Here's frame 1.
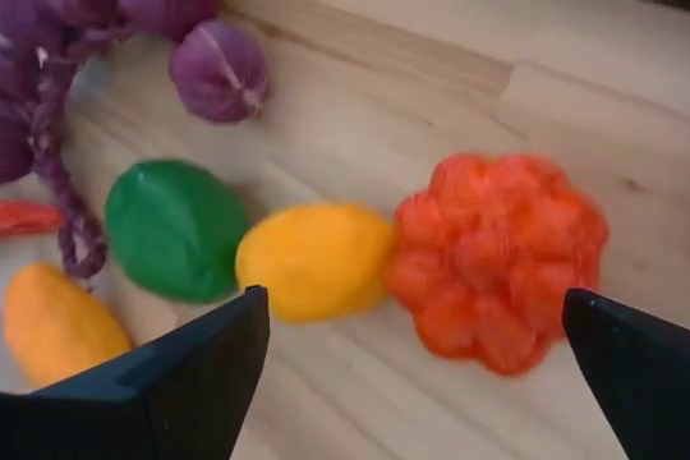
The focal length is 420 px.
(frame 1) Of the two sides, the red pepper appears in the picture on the left.
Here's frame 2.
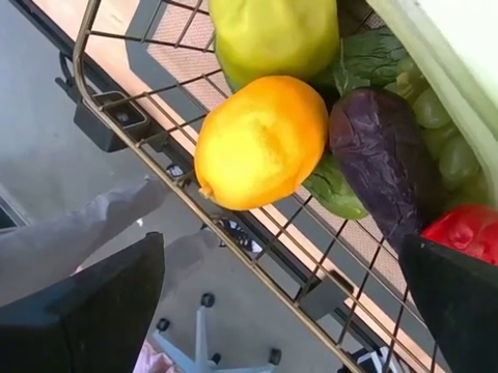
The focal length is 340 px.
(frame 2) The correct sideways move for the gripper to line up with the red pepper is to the right.
